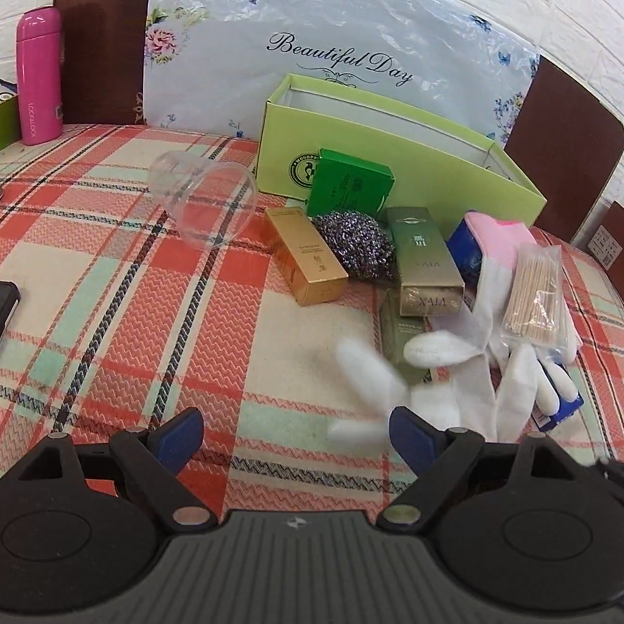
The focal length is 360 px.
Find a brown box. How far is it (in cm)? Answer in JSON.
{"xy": [315, 276], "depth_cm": 22.4}
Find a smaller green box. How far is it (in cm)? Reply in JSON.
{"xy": [347, 183], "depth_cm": 27.6}
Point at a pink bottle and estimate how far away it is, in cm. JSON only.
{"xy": [40, 104], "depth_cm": 30.5}
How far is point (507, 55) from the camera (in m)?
0.283
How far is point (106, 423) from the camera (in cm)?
15.7
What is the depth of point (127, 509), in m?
0.058
